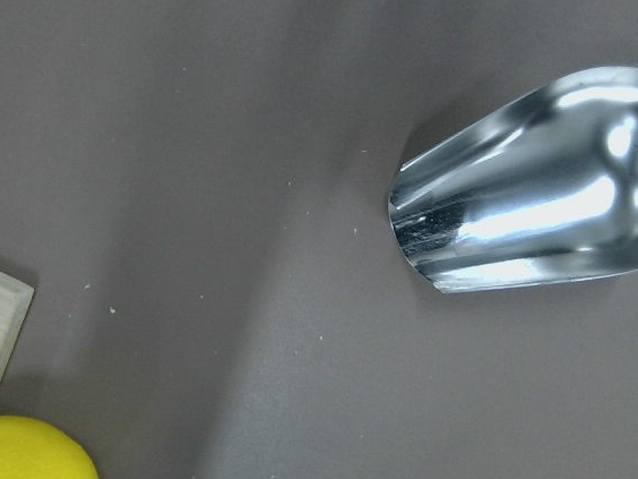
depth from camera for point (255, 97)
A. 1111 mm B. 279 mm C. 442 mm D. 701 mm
B. 279 mm
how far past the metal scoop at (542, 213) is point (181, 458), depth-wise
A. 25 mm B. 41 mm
B. 41 mm
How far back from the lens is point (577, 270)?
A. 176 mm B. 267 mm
B. 267 mm
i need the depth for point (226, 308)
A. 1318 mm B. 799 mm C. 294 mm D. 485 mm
C. 294 mm
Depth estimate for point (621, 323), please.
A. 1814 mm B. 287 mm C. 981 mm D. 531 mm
B. 287 mm
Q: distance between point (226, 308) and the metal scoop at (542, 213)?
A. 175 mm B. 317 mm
A. 175 mm
